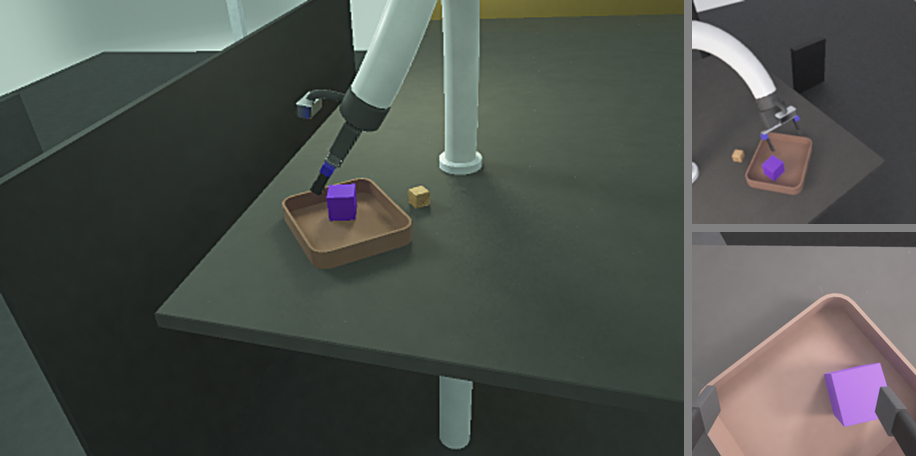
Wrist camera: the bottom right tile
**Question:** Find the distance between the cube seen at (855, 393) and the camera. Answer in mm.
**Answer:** 171mm

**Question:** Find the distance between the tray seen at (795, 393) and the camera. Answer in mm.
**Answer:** 218mm

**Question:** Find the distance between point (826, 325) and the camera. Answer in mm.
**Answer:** 234mm

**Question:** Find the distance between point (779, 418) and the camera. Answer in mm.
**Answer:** 212mm

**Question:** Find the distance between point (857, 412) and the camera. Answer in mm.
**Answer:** 168mm

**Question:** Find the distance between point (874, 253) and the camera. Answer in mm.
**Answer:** 258mm

